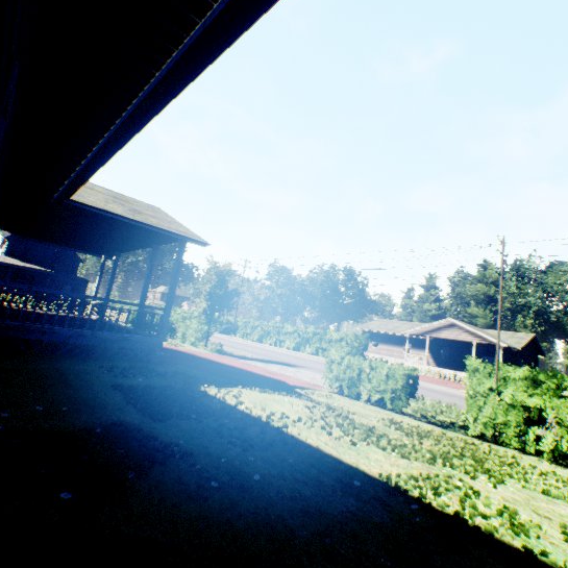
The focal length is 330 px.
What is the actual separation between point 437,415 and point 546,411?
3279 mm

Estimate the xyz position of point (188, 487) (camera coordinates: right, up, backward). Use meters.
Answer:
(-0.98, -2.08, -3.50)

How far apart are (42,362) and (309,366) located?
65.5ft

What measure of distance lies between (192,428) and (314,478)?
2.10 meters

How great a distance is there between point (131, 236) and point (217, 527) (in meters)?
11.5

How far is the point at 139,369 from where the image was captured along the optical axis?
30.6 ft

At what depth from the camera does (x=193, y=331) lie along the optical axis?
85.7 ft

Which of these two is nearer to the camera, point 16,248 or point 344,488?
point 344,488

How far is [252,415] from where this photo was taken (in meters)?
6.61

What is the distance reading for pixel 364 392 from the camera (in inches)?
559

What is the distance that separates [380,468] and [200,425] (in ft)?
9.29

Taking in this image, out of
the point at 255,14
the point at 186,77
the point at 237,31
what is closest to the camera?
the point at 255,14

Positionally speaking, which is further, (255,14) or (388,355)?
(388,355)

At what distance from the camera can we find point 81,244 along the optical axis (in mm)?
16449

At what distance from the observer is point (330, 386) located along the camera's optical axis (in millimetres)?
16088

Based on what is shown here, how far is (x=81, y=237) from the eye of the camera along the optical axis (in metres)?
14.4

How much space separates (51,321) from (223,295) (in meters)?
13.2

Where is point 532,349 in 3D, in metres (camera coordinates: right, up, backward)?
(30.92, -8.20, -41.49)

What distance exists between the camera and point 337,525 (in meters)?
3.23

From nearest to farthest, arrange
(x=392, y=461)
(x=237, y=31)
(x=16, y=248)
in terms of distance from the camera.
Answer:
(x=237, y=31)
(x=392, y=461)
(x=16, y=248)

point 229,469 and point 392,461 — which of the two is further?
point 392,461

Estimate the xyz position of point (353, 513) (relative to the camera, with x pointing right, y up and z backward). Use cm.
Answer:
(72, -236, -351)

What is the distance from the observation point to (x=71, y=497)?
3.01m
